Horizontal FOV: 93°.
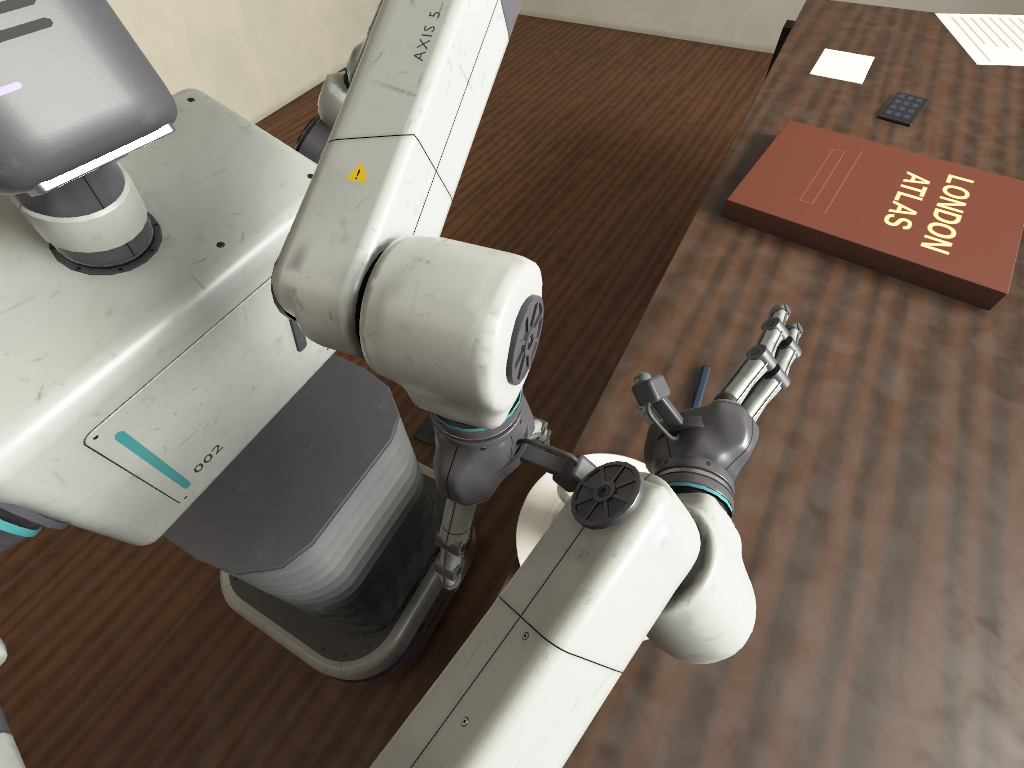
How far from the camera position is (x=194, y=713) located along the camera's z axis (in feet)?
3.749

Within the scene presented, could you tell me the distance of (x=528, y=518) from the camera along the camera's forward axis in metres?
0.613

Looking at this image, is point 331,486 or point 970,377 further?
point 970,377

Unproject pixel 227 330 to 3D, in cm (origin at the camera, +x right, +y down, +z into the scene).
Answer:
(-23.9, -4.5, 40.6)

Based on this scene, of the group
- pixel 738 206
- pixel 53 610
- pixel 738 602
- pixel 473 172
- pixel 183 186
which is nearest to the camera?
pixel 738 602

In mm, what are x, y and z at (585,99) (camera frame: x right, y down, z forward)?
(426, -1649, 2809)

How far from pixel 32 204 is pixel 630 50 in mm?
3703

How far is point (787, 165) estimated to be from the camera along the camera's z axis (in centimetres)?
99.2

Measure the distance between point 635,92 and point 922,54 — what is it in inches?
68.37

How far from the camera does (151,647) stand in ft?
4.030

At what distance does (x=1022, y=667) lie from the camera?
20.16 inches

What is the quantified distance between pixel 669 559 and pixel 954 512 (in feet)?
1.927

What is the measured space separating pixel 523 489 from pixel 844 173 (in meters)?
1.074

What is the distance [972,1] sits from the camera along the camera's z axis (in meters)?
2.509

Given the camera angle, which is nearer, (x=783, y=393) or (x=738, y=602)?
(x=738, y=602)

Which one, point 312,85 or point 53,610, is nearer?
point 53,610

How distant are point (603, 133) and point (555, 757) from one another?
9.298 feet

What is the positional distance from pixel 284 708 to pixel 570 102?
119.41 inches

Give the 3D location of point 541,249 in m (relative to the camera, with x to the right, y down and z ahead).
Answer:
(0.125, -0.571, 2.058)

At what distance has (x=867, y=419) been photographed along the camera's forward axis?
0.690 meters

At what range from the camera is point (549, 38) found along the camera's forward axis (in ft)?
10.936

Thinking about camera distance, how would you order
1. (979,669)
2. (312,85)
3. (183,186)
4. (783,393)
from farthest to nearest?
(312,85), (783,393), (979,669), (183,186)

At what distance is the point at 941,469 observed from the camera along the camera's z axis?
64.3cm
